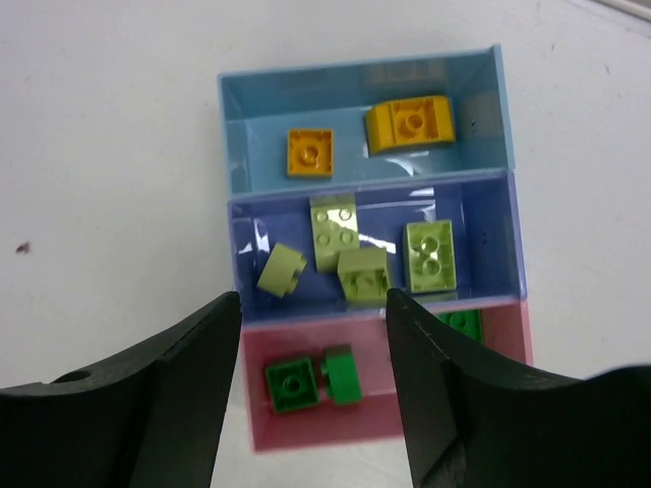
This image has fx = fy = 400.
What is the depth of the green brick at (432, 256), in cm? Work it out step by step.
Actual size ≈ 3.4 cm
Endpoints: (405, 258), (453, 255)
Apparent size = √((453 - 405)² + (258 - 255)²) = 48 px
Distance from the camera = focal length · actual size / apparent size = 400 · 3.4 / 48 = 28.3 cm
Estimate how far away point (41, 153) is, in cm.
30.4
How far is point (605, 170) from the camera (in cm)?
30.7
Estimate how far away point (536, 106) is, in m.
0.307
